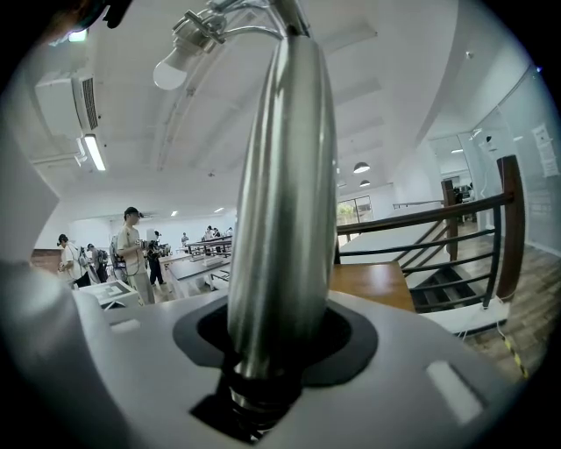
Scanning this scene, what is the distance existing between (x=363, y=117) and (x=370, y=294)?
420.2 cm

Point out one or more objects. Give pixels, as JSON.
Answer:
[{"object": "bulb", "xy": [171, 70]}]

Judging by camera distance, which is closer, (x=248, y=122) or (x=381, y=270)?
(x=381, y=270)

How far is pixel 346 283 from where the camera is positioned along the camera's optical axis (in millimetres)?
640

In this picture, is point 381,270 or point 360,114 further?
point 360,114

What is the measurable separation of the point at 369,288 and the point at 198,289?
10.437 ft

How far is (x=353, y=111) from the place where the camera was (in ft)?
8.218

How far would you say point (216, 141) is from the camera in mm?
2985

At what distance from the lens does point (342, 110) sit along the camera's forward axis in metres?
2.515

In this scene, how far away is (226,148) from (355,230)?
3.895m

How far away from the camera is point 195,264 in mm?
1725

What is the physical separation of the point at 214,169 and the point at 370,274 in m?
4.972

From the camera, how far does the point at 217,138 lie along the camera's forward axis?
9.560 feet

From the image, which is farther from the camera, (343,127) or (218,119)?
(343,127)

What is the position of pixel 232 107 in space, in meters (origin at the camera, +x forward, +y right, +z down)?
(2.140, -0.985, -2.389)

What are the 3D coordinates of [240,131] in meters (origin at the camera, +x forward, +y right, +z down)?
(2.869, -0.995, -2.277)

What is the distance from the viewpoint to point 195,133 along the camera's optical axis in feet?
8.276

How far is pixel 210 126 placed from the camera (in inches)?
97.69
